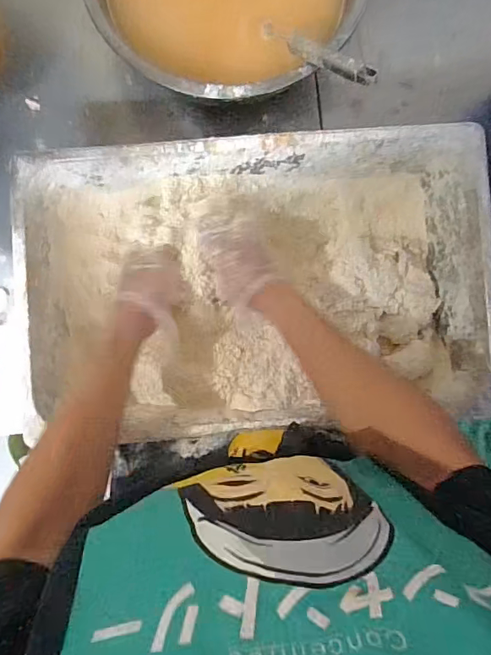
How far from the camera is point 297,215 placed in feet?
2.129

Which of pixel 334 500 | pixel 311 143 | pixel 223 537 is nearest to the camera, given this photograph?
pixel 223 537

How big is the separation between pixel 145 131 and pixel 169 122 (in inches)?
1.45

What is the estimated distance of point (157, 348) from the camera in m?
0.588

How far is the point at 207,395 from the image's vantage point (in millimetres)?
569

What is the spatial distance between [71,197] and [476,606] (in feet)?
1.848

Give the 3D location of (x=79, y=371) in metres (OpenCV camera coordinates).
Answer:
(-0.216, 0.056, 0.605)

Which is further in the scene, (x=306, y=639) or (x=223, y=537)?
(x=223, y=537)

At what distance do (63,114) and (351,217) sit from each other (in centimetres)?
42.7

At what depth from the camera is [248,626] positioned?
0.220 meters

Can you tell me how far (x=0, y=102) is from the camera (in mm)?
611

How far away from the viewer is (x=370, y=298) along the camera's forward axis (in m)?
0.583

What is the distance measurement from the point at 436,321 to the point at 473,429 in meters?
0.150

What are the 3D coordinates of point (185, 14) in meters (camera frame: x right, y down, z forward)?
(-0.077, -0.400, 0.588)

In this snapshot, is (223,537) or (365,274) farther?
(365,274)

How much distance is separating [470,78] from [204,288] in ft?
1.535

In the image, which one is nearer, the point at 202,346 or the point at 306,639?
the point at 306,639

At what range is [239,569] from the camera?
0.814ft

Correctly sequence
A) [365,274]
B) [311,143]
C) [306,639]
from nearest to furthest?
1. [306,639]
2. [311,143]
3. [365,274]

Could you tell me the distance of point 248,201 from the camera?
0.609 m

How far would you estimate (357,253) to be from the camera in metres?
0.587

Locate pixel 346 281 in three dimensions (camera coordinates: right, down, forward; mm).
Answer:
(118, -56, 569)
